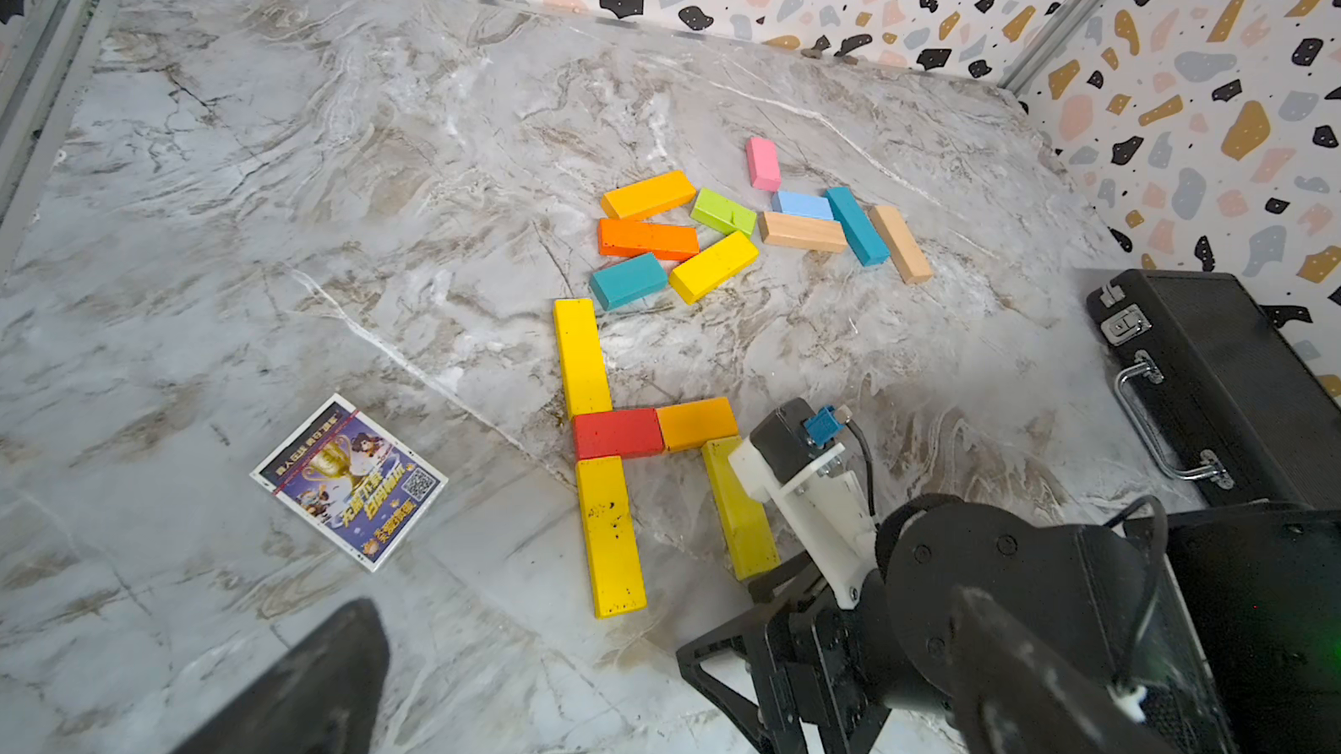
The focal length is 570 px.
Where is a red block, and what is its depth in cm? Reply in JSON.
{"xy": [626, 431], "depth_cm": 39.8}
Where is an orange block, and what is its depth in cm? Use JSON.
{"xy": [632, 237], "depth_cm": 49.0}
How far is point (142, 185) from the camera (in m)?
0.402
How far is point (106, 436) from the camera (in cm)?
32.1
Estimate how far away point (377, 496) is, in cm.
33.0
